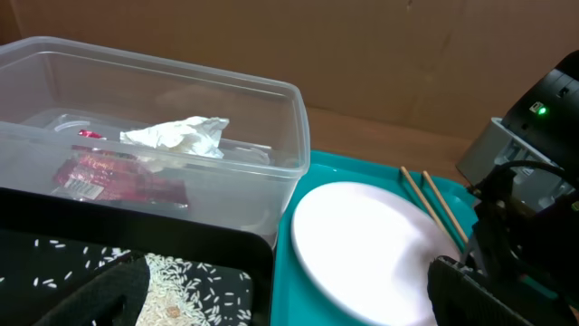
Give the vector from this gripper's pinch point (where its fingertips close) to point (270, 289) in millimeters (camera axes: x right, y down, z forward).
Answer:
(-14, 66, 138)

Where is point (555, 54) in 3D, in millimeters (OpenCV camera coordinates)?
(514, -211, 563)

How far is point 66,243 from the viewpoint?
0.822 feet

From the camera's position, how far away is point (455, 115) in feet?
2.088

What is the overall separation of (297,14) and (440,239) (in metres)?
0.430

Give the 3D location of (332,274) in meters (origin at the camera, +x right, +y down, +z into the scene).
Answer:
(0.040, 0.105, 0.279)

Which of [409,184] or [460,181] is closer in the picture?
[409,184]

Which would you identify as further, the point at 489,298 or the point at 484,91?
the point at 484,91

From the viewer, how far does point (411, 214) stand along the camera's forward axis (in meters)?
0.373

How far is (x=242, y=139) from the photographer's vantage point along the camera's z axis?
16.65 inches

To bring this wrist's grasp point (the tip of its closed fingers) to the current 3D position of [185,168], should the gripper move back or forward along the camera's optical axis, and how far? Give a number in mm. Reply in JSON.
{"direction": "forward", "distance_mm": 141}

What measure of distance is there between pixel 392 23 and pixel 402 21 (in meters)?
0.018

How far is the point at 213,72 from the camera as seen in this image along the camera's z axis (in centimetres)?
36.6

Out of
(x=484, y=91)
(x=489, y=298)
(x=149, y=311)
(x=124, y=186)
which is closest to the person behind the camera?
(x=489, y=298)

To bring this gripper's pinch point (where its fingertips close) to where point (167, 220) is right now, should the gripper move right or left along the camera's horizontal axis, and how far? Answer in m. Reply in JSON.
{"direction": "left", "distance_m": 0.101}

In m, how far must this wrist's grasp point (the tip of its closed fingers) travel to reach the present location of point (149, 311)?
0.181

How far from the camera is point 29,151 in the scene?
0.738 feet

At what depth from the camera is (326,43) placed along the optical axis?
549 millimetres

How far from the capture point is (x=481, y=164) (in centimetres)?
49.7

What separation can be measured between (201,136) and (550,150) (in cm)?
31.0

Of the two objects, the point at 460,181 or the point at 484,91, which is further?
the point at 484,91

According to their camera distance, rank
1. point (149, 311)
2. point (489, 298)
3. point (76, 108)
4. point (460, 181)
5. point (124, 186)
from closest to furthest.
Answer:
point (489, 298), point (149, 311), point (124, 186), point (76, 108), point (460, 181)

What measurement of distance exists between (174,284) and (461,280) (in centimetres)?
22.8

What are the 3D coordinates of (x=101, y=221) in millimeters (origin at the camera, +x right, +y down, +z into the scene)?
(-159, 48, 246)

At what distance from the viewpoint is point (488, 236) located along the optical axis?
0.233 metres

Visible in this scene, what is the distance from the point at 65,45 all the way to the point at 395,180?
18.37 inches

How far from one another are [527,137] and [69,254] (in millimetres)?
371
